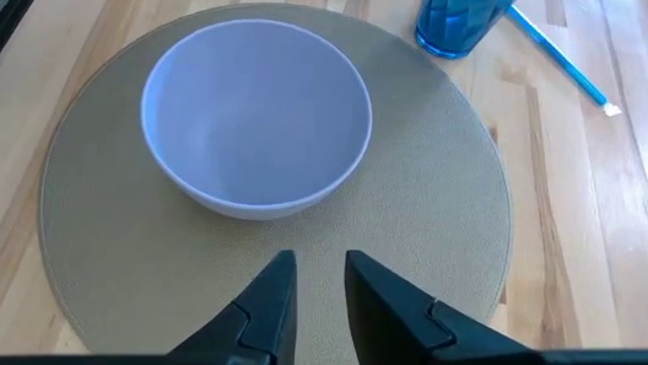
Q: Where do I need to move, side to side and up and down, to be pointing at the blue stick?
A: Right by 11.9in; up by 0.2in
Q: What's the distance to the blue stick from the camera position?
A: Approximately 15.3in
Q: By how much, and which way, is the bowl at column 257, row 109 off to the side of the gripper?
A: Left by 1.5in
